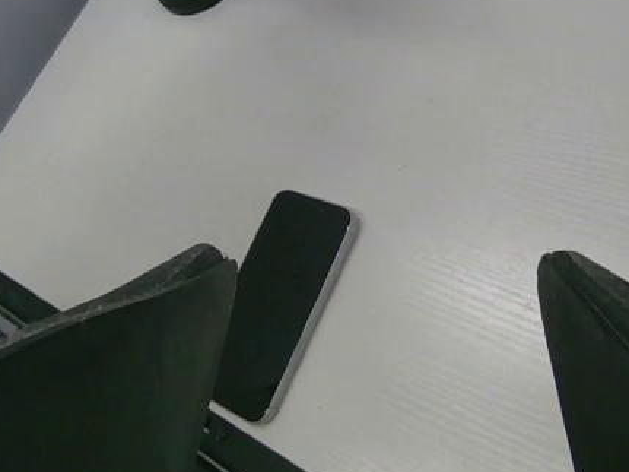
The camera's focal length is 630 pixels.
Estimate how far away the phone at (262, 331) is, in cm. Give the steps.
True span: about 14.4 cm
Endpoints: (229, 408), (320, 200)
Apparent span = sqrt((320 - 229)^2 + (408 - 200)^2) = 227 px
Depth = focal length * true span / apparent span = 630 * 14.4 / 227 = 40.0 cm
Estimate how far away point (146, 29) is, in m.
0.611
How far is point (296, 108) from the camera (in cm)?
48.6
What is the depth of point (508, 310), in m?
0.355
